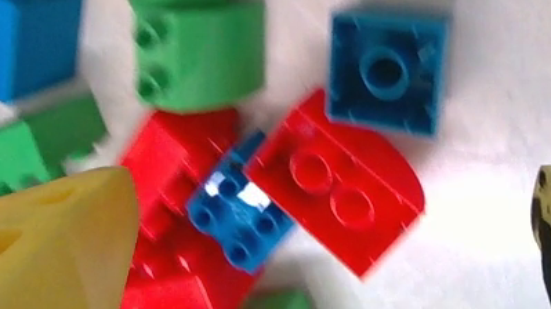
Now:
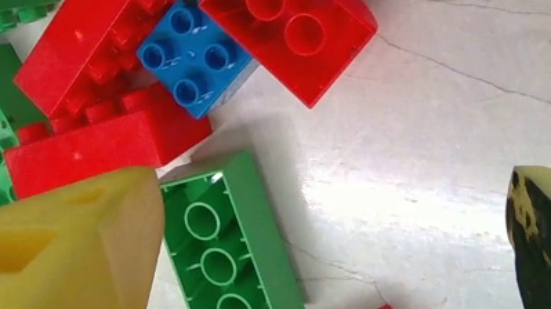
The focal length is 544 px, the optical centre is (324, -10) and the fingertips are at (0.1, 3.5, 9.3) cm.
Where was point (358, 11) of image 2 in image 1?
[404, 189]
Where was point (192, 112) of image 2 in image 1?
[244, 269]
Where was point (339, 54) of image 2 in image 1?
[387, 229]
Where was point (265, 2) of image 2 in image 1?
[310, 174]
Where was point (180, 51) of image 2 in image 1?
[228, 213]
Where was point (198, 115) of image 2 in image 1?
[250, 271]
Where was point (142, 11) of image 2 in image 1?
[190, 177]
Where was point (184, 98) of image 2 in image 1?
[235, 258]
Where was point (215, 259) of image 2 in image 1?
out of view
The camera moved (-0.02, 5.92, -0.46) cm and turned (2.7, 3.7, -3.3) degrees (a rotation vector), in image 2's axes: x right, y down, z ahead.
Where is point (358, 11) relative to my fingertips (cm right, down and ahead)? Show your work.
Same point in image 1: (404, 189)
Lens distortion: small
Without the rotation = (404, 189) rotated by (-2.7, -3.7, 3.3) degrees = (357, 220)
Disparity in y = 220 − 11 = 209 px
Pixels from centre = 220 − (-10) = 230 px
Depth = (focal length × move down − pixels from centre × move ahead) ÷ disparity = (544 × 5.92 − 230 × (-0.46)) ÷ 209 = (3220.48 − (-105.8)) ÷ 209 = 3326.28 ÷ 209 = 15.9 cm
Right of the camera = (x − centre x) × depth ÷ focal length = (358 − 324) × 15.9 ÷ 544 = 1.0 cm
Down from the camera = (y − centre y) × depth ÷ focal length = (11 − (-10)) × 15.9 ÷ 544 = 0.6 cm
From the fingertips = (right, down, depth) − fingertips = (1.0, 0.6, 15.9) − (0.1, 3.5, 9.3) = (0.9, -2.9, 6.6) cm
If I closed now, would that point be between the fingertips? no
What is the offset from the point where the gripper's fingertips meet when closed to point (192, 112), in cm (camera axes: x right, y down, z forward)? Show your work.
Same point in image 1: (244, 269)
Lens distortion: small
Without the rotation = (244, 269) rotated by (-2.7, -3.7, 3.3) degrees = (188, 300)
Disparity in y = 300 − 112 = 188 px
Pixels from centre = 300 − (-10) = 310 px
Depth = (focal length × move down − pixels from centre × move ahead) ÷ disparity = (544 × 5.92 − 310 × (-0.46)) ÷ 188 = (3220.48 − (-142.6)) ÷ 188 = 3363.08 ÷ 188 = 17.9 cm
Right of the camera = (x − centre x) × depth ÷ focal length = (192 − 324) × 17.9 ÷ 544 = -4.3 cm
Down from the camera = (y − centre y) × depth ÷ focal length = (112 − (-10)) × 17.9 ÷ 544 = 4.0 cm
From the fingertips = (right, down, depth) − fingertips = (-4.3, 4.0, 17.9) − (0.1, 3.5, 9.3) = (-4.4, 0.5, 8.6) cm
If I closed now, would that point be between the fingertips? no
